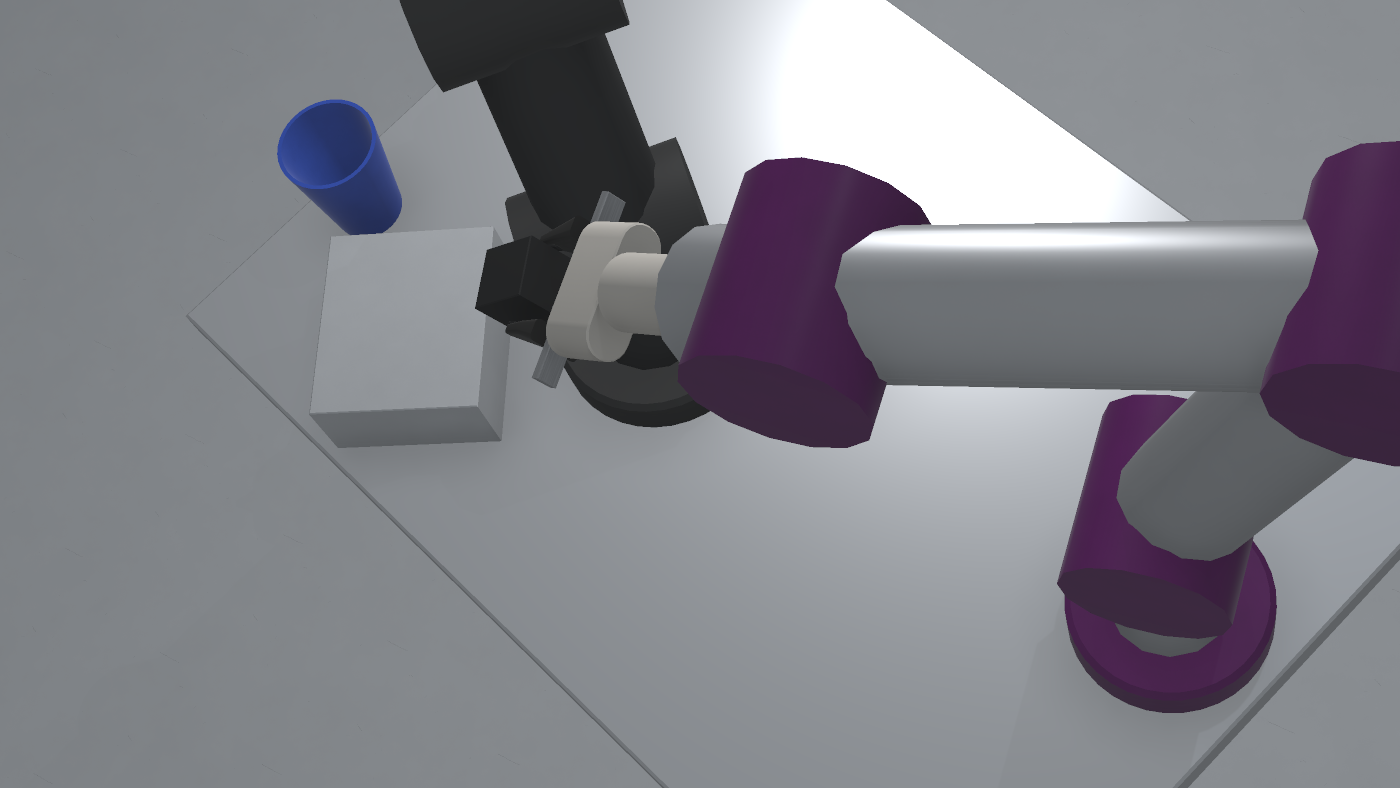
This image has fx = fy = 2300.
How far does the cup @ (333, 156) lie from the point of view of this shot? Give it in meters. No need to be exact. About 1.7 metres from the camera.
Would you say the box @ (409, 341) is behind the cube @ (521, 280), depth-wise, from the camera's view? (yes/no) Yes.
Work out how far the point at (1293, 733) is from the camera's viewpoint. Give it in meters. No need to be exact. About 2.1 metres.
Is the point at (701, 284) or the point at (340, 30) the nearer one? Pretty sure it's the point at (701, 284).
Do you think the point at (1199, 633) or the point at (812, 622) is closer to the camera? The closer one is the point at (1199, 633).
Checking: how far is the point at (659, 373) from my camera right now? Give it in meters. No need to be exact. About 1.6 metres from the camera.
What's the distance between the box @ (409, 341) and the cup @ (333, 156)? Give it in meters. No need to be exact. About 0.2 metres, straight-line.
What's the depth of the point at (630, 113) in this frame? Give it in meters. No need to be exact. Around 1.4 metres.
